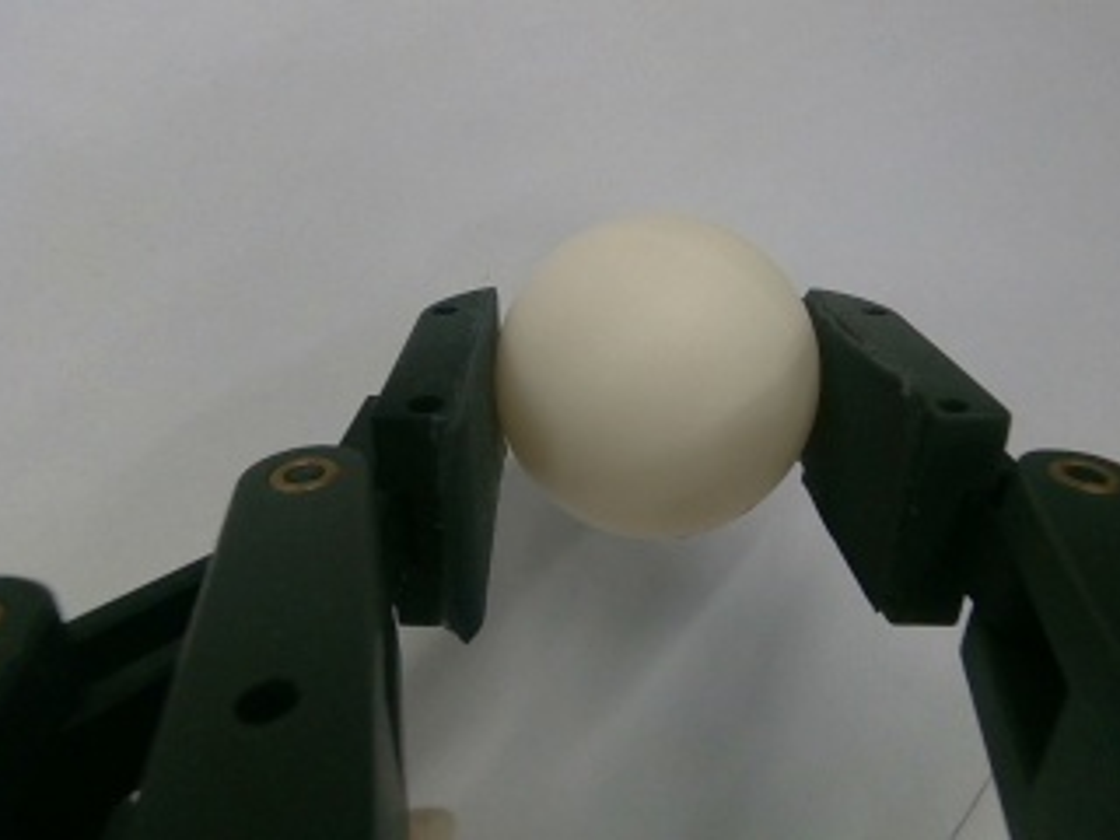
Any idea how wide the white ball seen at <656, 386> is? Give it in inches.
About 1.7 inches across.
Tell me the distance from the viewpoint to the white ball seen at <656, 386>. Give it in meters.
Somewhere near 0.094 meters.
